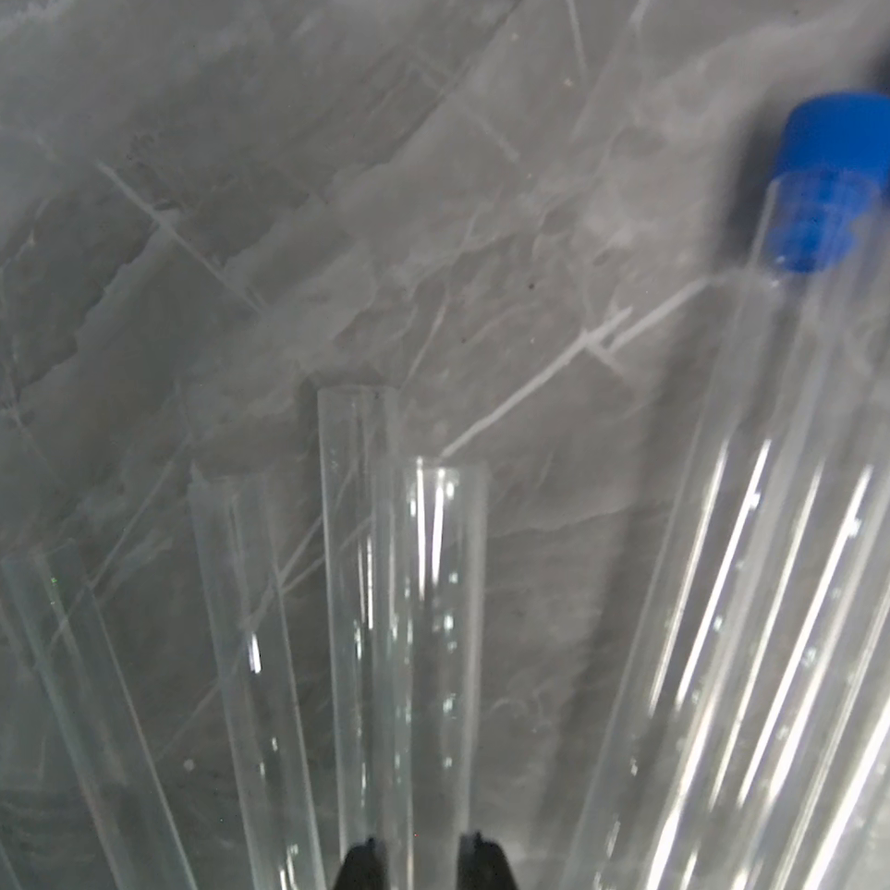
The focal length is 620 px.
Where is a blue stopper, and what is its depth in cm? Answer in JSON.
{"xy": [844, 129], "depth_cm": 8.9}
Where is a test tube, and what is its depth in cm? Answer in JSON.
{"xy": [234, 537], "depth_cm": 13.4}
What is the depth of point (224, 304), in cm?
13.0
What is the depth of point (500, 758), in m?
0.122
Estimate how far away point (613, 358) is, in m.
0.111
